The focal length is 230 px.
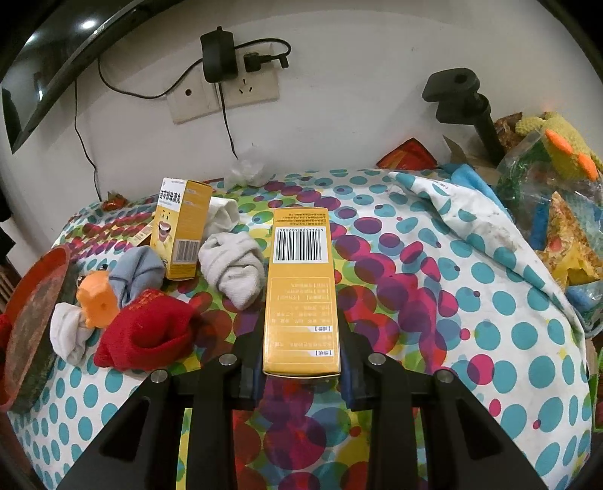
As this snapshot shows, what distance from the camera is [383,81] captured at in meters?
0.23

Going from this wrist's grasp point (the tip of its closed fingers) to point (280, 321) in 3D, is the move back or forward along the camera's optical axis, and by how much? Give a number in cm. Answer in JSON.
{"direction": "back", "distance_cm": 4.0}

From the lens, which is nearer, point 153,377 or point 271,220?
point 153,377

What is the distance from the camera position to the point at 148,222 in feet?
0.97

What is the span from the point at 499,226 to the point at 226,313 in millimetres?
250

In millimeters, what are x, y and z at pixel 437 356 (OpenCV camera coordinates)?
(87, 64, 120)

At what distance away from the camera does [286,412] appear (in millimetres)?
111

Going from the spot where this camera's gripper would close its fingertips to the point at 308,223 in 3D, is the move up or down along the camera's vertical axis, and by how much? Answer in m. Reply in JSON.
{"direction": "up", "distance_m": 0.053}

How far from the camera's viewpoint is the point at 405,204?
24.0 centimetres

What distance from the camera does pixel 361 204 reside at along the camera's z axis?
0.823 ft

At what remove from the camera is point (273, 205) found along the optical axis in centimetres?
27.0

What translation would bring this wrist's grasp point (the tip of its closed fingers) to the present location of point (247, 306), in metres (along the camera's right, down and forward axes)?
(-0.041, 0.001, 0.036)

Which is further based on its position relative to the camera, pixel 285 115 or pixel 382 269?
pixel 285 115

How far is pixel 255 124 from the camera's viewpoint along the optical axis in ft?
0.94

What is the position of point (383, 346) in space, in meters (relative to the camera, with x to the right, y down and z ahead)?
(0.052, 0.057, 0.133)

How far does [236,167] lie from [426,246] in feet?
0.85

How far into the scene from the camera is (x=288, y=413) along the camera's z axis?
11.1cm

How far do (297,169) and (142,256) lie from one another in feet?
0.83

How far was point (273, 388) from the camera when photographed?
0.12 meters

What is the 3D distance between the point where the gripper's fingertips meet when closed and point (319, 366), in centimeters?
5.0

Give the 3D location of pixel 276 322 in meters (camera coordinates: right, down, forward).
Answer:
(-0.010, 0.026, 0.089)

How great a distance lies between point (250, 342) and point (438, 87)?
1.028 ft

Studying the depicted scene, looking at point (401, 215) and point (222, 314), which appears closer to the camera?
point (222, 314)

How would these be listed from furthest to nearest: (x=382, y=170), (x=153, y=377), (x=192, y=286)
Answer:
(x=382, y=170)
(x=192, y=286)
(x=153, y=377)

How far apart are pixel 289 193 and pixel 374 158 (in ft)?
0.46

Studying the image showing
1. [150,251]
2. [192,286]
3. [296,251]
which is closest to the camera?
[296,251]

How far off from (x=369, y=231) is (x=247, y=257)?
0.12 metres
